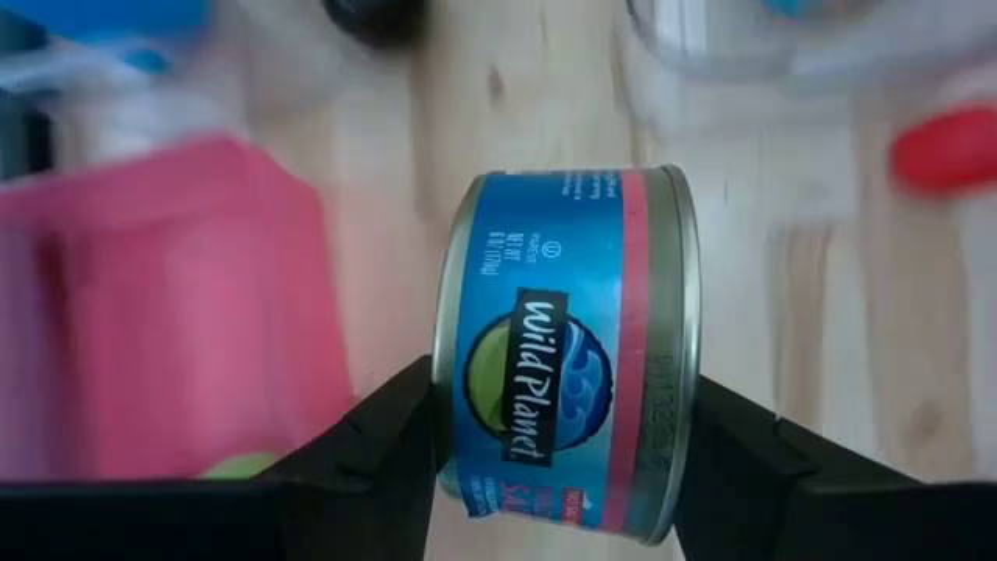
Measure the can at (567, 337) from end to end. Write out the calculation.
True size ≈ 6.6 cm
Opposite edges: (551, 519), (582, 172)
Size in pixels = √((582 - 551)² + (519 - 172)²) = 348 px
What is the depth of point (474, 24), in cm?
26.9
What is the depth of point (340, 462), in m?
0.06
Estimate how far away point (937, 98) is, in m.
0.23
